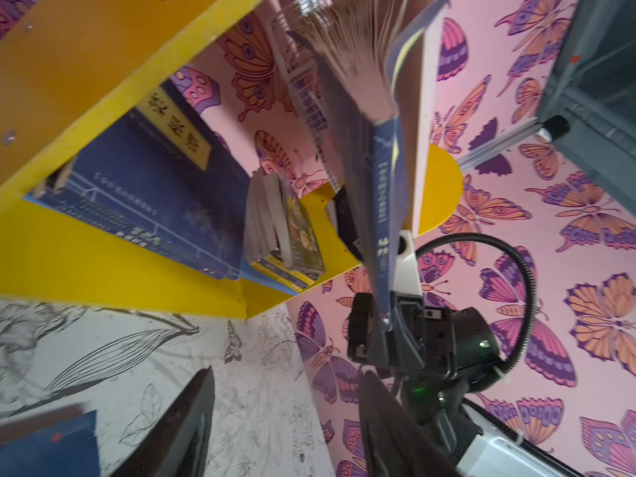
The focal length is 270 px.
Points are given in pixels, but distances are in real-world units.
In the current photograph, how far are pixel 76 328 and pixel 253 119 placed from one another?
0.44m

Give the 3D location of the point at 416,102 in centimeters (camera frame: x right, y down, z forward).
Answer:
(8.1, -10.8, 23.7)

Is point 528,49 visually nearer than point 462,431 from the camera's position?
No

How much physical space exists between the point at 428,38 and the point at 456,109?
68.2 centimetres

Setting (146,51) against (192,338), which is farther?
(192,338)

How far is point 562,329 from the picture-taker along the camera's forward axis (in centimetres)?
73.8

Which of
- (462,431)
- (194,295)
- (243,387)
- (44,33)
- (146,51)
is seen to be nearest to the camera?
(146,51)

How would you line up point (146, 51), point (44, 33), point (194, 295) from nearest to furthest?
point (146, 51)
point (44, 33)
point (194, 295)

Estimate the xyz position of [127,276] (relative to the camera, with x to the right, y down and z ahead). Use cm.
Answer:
(-26.0, 4.8, 33.7)

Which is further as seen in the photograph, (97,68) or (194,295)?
(194,295)

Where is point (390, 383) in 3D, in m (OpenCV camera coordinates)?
(0.086, 0.166, 0.347)

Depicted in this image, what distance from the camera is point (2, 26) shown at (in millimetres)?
290

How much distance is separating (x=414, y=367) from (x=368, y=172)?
0.695 ft

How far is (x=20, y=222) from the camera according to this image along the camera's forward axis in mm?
240

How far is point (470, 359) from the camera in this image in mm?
328

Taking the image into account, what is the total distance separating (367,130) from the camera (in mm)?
91

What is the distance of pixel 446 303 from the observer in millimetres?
832

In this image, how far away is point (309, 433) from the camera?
66.5 cm

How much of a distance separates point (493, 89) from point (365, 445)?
898 millimetres

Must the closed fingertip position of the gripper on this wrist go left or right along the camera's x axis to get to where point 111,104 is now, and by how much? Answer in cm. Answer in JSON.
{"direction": "left", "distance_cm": 9.5}

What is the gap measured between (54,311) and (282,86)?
0.48 metres

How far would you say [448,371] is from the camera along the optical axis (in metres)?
0.26

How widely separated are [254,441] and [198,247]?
0.39m

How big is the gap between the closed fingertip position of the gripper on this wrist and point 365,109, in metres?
0.09

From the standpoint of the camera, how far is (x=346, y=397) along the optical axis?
0.81 meters

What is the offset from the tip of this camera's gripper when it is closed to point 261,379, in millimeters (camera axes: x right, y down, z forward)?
(-111, 230, 469)

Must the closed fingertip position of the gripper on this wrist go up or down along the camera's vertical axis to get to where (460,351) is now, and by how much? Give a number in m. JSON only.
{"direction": "down", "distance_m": 0.070}
